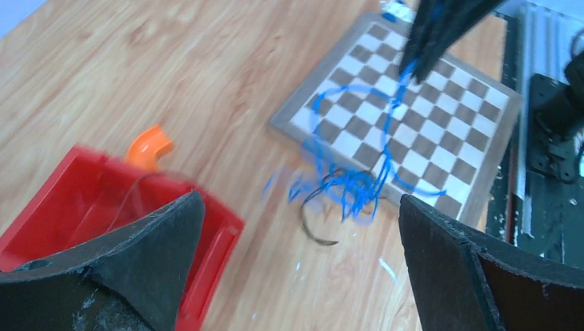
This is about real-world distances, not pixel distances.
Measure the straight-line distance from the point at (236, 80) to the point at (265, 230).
22.6 cm
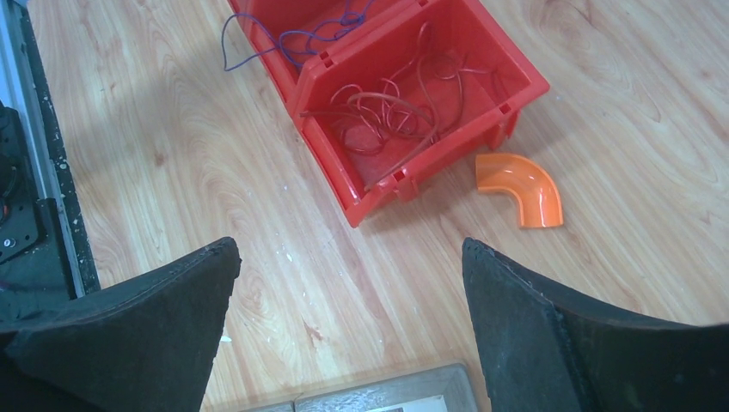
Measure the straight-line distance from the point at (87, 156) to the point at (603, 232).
55.6 cm
